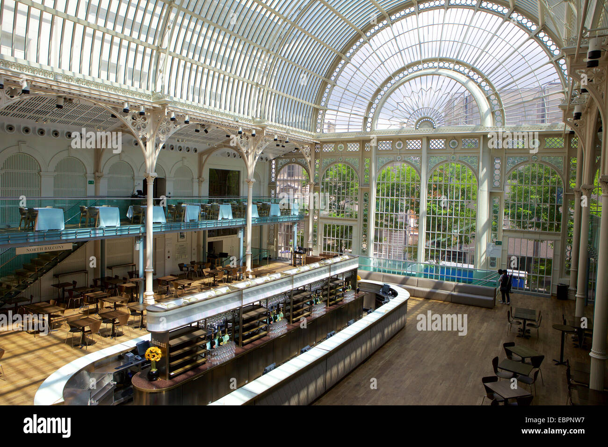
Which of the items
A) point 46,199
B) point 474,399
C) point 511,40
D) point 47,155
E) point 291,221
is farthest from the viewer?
point 291,221

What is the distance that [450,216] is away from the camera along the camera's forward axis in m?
24.6

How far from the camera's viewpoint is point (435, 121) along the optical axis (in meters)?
25.4

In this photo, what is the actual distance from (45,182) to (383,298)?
15.7 metres

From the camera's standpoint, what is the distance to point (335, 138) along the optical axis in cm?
2764

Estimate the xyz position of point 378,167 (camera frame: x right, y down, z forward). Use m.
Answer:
(4.98, -3.79, 27.05)

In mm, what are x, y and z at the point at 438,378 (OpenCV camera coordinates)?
(3775, 4338, 11266)

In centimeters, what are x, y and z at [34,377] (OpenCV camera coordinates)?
(-736, 420, 1101)

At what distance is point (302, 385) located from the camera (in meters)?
8.84

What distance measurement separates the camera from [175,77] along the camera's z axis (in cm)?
1836

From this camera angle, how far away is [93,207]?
1609cm

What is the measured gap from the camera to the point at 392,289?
17938 mm

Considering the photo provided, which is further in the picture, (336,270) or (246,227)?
(246,227)

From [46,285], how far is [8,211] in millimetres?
4800

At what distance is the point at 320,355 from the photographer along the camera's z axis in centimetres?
965

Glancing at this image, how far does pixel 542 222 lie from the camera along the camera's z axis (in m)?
22.3

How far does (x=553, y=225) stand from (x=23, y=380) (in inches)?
958

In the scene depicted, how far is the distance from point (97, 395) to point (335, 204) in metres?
21.7

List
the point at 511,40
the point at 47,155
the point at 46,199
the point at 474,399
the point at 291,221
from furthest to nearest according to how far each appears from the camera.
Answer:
the point at 291,221, the point at 511,40, the point at 47,155, the point at 46,199, the point at 474,399

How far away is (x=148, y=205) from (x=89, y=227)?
7.72ft

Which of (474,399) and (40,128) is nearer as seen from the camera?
(474,399)

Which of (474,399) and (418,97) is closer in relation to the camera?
(474,399)

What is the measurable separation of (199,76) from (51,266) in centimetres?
1070
